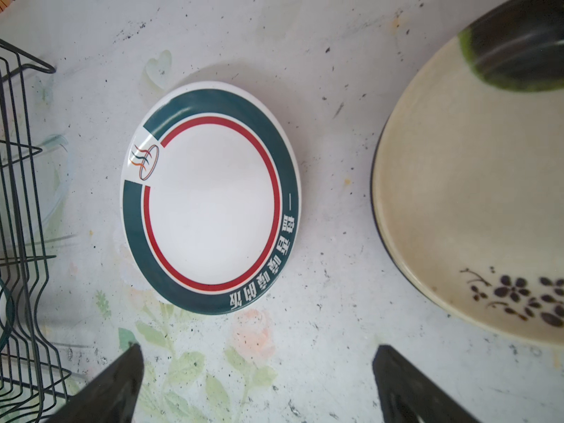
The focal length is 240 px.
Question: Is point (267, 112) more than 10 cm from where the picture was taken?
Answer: yes

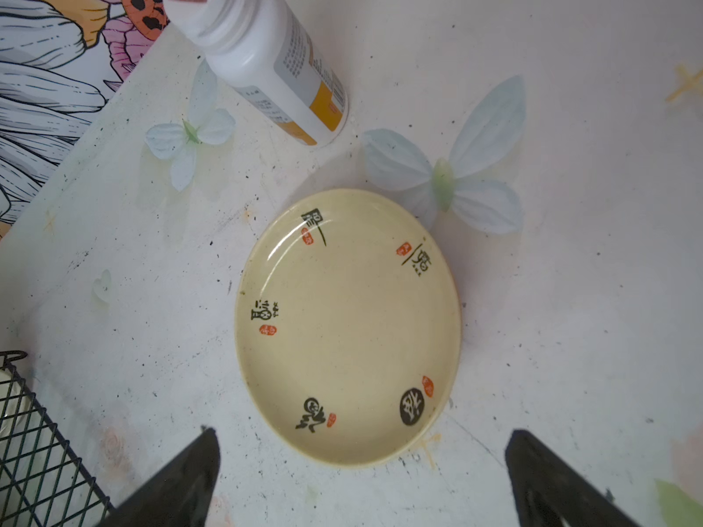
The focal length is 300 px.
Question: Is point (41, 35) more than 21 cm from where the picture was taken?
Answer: yes

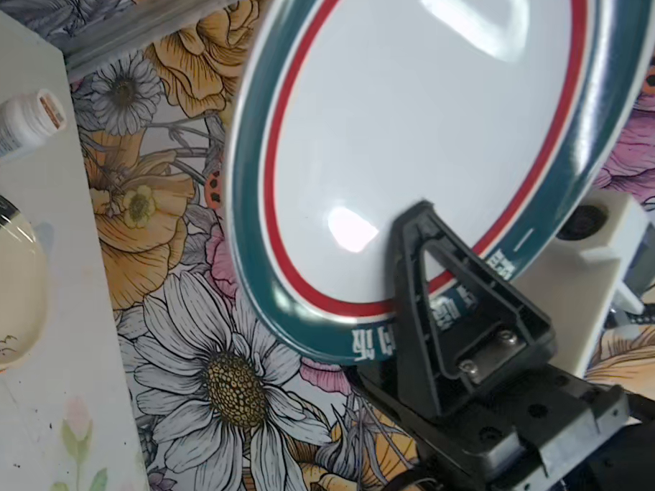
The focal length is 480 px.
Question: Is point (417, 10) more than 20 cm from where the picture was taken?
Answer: no

